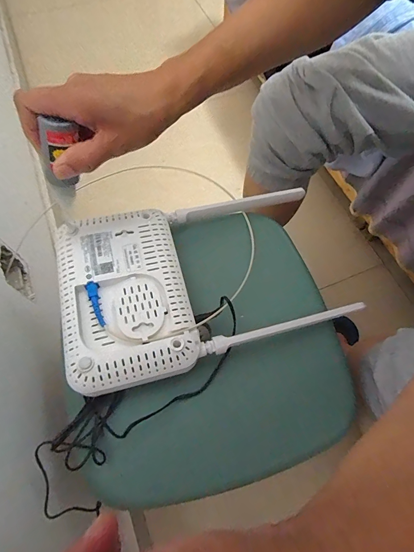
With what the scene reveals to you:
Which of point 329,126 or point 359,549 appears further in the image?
point 329,126

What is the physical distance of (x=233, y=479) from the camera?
282mm

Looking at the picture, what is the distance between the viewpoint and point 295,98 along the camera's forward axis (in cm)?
39.1

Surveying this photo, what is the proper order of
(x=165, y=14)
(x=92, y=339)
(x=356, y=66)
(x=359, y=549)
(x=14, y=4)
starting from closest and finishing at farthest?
(x=359, y=549)
(x=92, y=339)
(x=356, y=66)
(x=14, y=4)
(x=165, y=14)

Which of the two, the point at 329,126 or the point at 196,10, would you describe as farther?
the point at 196,10

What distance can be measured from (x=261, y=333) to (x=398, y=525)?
194 millimetres

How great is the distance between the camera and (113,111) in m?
0.25

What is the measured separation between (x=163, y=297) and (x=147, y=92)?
176mm

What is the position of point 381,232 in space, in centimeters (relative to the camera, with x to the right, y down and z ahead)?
(40.9, -10.3, 74.3)

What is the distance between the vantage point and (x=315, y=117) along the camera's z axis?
15.49 inches

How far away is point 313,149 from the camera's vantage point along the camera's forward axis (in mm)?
422

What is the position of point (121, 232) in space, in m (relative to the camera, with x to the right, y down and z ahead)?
(-0.090, -0.046, 0.334)

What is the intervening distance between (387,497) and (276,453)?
18.2cm

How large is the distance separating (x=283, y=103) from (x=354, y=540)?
16.77 inches

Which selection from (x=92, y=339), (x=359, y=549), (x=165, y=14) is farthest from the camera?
(x=165, y=14)

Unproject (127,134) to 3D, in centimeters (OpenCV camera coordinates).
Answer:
(-6.5, -11.6, 26.1)

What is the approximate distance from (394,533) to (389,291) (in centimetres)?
78.5

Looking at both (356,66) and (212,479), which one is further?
(356,66)

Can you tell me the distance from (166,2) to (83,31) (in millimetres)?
412

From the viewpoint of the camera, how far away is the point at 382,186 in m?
0.69

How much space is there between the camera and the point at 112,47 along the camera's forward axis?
4.648ft

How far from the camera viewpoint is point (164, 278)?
313 millimetres

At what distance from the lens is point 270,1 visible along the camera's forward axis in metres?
0.26
